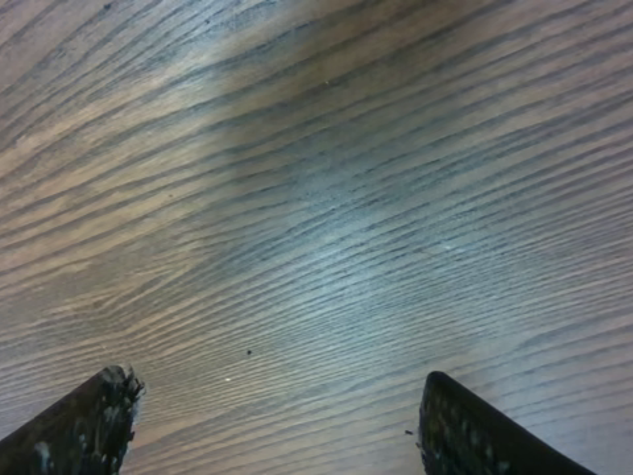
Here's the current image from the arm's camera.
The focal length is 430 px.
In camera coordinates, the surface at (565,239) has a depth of 0.162 m.
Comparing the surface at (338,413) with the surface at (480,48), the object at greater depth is the surface at (338,413).
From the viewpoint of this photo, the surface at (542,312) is 0.182 m away.
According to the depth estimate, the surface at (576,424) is 0.222 m from the camera.
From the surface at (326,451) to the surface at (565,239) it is 0.171 m.
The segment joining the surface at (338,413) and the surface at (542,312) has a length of 0.111 m.
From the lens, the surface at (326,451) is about 0.246 m away.
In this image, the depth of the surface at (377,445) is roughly 0.240 m.
